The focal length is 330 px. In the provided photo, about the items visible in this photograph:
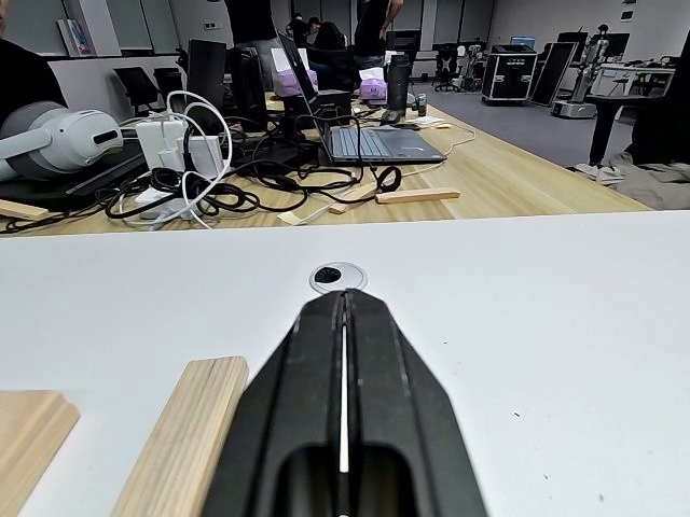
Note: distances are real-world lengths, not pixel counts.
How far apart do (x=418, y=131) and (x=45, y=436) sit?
1021 mm

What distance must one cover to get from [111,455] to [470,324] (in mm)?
254

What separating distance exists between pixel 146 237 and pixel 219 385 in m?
0.285

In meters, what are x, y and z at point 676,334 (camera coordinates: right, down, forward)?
(0.256, 0.044, 0.249)

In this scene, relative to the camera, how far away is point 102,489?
168 mm

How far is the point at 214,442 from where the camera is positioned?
172mm

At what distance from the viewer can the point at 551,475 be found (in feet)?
0.554

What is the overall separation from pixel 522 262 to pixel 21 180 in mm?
771

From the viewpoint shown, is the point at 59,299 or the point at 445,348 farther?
the point at 59,299

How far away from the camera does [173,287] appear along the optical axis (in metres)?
0.315

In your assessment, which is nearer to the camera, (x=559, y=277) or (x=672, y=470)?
(x=672, y=470)

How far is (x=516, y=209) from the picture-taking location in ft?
1.553

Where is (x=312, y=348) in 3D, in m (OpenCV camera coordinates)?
(-0.007, 0.015, 0.069)

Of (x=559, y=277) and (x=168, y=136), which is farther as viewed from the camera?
(x=168, y=136)

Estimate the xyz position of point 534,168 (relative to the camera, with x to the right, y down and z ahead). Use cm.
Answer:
(36.5, -21.0, 63.2)

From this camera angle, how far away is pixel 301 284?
31.6 centimetres

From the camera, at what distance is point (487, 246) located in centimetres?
37.2

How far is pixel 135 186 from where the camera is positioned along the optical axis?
1.735ft

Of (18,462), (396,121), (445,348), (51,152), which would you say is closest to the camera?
(18,462)

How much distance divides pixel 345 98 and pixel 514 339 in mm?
1044

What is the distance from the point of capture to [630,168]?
1.181 meters

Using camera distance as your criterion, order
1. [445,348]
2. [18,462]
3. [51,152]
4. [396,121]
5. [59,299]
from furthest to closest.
[396,121], [51,152], [59,299], [445,348], [18,462]

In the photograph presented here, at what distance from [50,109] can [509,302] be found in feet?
2.338
